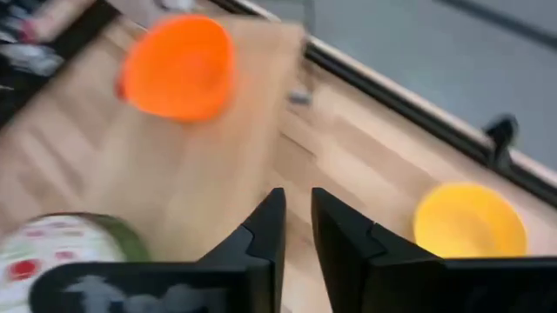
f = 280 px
Let me check the distance from the spot at <430, 160> to the yellow bowl near <469, 222>.
=> I get 92 millimeters.
What's the range from the camera to the spot at <192, 239>?
=> About 274 millimeters from the camera.
Next, the distance between the spot at <475, 175> and the spot at <192, 239>.
=> It's about 368 millimeters.
Looking at this photo, what's the depth of the yellow bowl near <469, 222>?
=> The camera is 352 millimeters from the yellow bowl near <469, 222>.
Answer this for the image: the spot at <391, 51> closer to the camera than the spot at <430, 160>?
=> no
Depth reading at the spot at <224, 221>?
=> Close to 274 millimeters.
What's the distance to the spot at <43, 109> from the camera position?
=> Its depth is about 548 millimeters.
